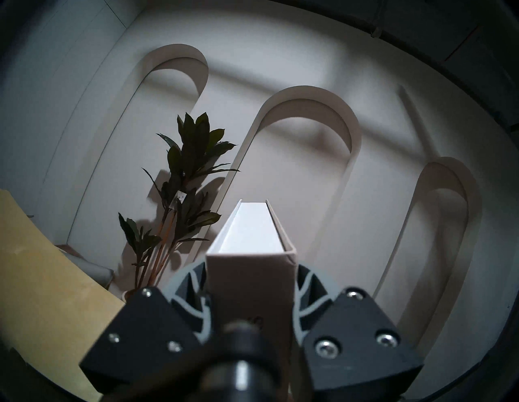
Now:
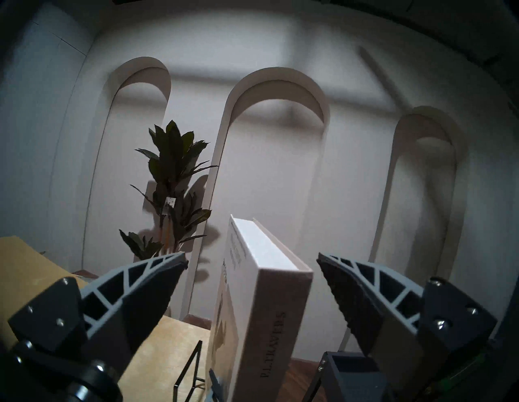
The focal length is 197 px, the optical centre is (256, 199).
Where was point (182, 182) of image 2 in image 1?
[197, 179]
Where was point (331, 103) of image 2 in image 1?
[364, 135]
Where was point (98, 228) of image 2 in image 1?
[94, 206]
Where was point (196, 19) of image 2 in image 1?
[246, 21]
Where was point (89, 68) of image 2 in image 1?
[126, 42]
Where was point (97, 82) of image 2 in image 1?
[132, 57]
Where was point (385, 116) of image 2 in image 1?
[412, 159]
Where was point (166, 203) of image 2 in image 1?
[176, 197]
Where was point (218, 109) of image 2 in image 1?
[250, 115]
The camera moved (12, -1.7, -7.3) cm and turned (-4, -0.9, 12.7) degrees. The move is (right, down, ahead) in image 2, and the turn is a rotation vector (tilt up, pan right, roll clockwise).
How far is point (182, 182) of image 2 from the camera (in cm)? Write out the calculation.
Match in image 1: (197, 179)
Lens distortion: small
Without the rotation = (197, 179) rotated by (4, 0.9, -12.7) degrees = (195, 178)
Shift in x = 195 - 182 = 13 px
Pixels from centre = 195 - 256 = -61 px
Depth = (focal length * move right - pixels from centre * move ahead) / shift = (197 * 12 - (-61) * (-7.3)) / 13 = (2364 - 445.3) / 13 = 1918.7 / 13 = 147.6 cm
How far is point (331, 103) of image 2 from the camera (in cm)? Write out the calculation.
Match in image 1: (364, 135)
Lens distortion: too large to triangulate
Depth ~ 140.9 cm
